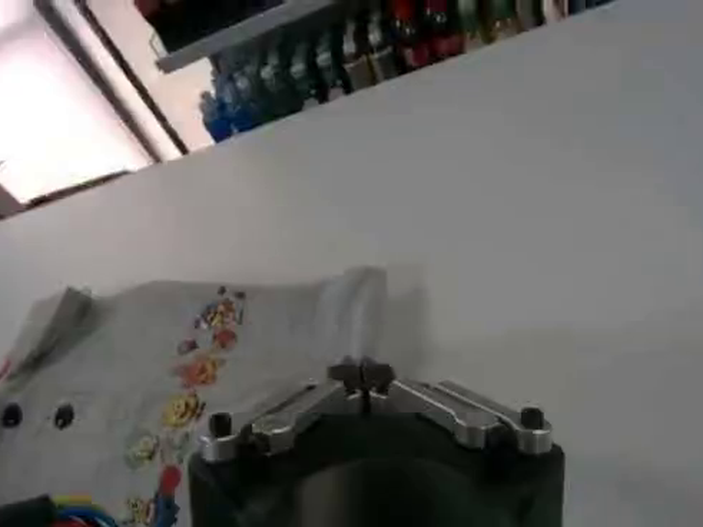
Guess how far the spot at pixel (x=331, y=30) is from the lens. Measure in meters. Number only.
1.317
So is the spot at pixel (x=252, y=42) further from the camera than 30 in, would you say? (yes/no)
Yes
